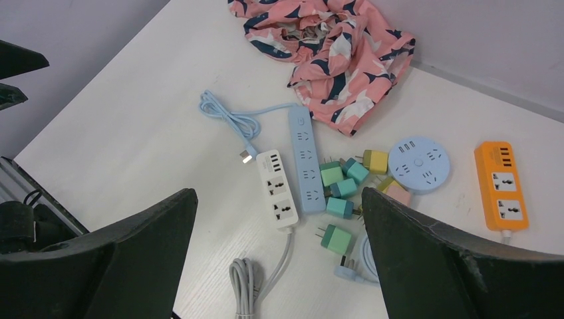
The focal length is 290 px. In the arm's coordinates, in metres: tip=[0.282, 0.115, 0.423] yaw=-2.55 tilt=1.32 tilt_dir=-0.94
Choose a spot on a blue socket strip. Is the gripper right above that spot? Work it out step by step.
Blue socket strip: pixel (312, 196)
Spot straight below the gripper: (315, 262)
Offset right in the image ≈ 0.001 m
Offset up in the image ≈ 0.115 m
Image right, in the arm's axes = (cos(yaw), sin(yaw)) = (cos(-2.55), sin(-2.55)) = (-0.830, -0.558)
Image up, in the arm's axes = (-sin(yaw), cos(yaw)) = (0.558, -0.830)
Move = offset right × image right + offset up × image up = 0.001 × (-0.830, -0.558) + 0.115 × (0.558, -0.830) = (0.063, -0.096) m
Goal = tip + move = (0.282, 0.115) + (0.063, -0.096) = (0.345, 0.019) m
Length of the move = √(0.063² + (-0.096)²) = 0.115 m
Lined up (within 0.02 m)? 0.115 ≥ 0.02, so no
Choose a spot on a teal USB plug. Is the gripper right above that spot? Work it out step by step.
Teal USB plug: pixel (355, 171)
Spot straight below the gripper: (315, 262)
Offset right in the image ≈ 0.083 m
Offset up in the image ≈ 0.156 m
Image right, in the arm's axes = (cos(yaw), sin(yaw)) = (cos(-2.55), sin(-2.55)) = (-0.830, -0.558)
Image up, in the arm's axes = (-sin(yaw), cos(yaw)) = (0.558, -0.830)
Move = offset right × image right + offset up × image up = 0.083 × (-0.830, -0.558) + 0.156 × (0.558, -0.830) = (0.018, -0.176) m
Goal = tip + move = (0.282, 0.115) + (0.018, -0.176) = (0.300, -0.061) m
Length of the move = √(0.018² + (-0.176)²) = 0.177 m
Lined up (within 0.02 m)? 0.177 ≥ 0.02, so no
